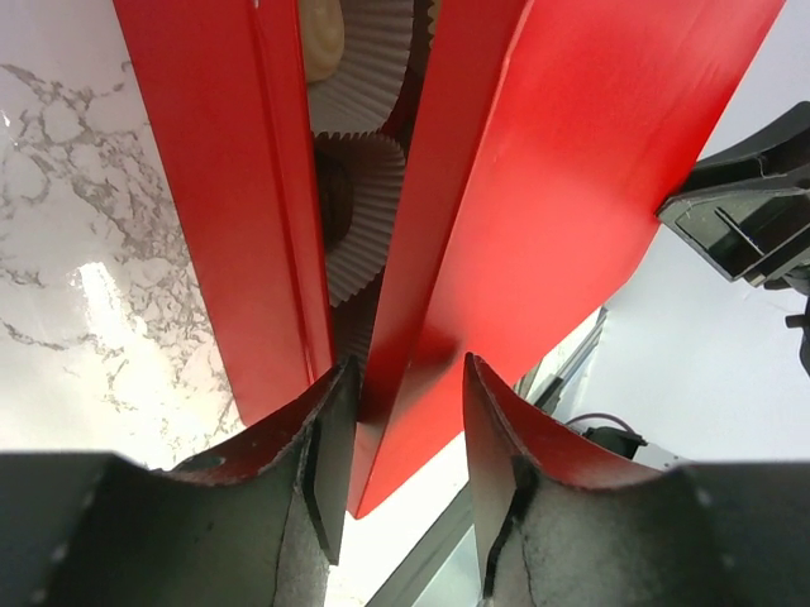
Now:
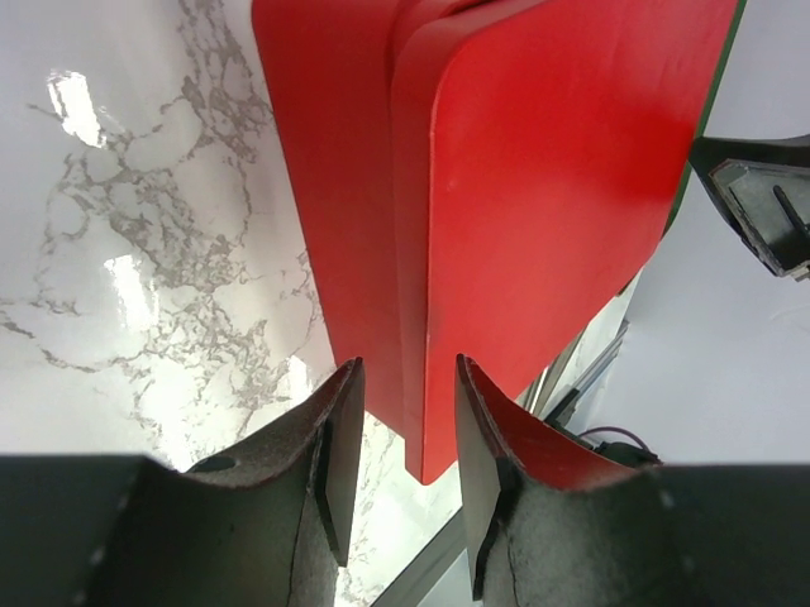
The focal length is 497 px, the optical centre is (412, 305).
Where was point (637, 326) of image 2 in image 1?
[616, 314]
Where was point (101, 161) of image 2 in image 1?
[60, 119]
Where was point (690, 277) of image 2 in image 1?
[664, 261]
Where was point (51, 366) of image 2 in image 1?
[15, 342]
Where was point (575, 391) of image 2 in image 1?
[559, 380]
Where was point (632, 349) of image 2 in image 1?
[612, 337]
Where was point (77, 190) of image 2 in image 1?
[36, 150]
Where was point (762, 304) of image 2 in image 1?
[735, 283]
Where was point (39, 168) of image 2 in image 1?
out of view
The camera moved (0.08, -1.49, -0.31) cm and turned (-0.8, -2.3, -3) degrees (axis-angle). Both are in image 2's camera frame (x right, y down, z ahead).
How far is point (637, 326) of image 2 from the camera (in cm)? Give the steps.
Match in image 1: (616, 314)
Lens distortion: small
Corrected for the turn = (616, 314) rotated by (0.8, 2.3, 3) degrees = (639, 319)
Disparity in y = 319 - 326 = -7 px, too small to triangulate
Depth by eye: about 86.0 cm
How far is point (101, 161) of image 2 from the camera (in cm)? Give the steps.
Match in image 1: (60, 119)
Lens distortion: small
Corrected for the turn = (60, 119) rotated by (0.8, 2.3, 3) degrees = (97, 99)
Disparity in y = 99 - 161 = -62 px
Pixels from centre = 99 - 305 = -206 px
Depth = (focal length * move down - pixels from centre * move ahead) / disparity = (497 * (-1.49) - (-206) * (-0.31)) / (-62) = (-740.53 - 63.86) / (-62) = -804.39 / (-62) = 13.0 cm
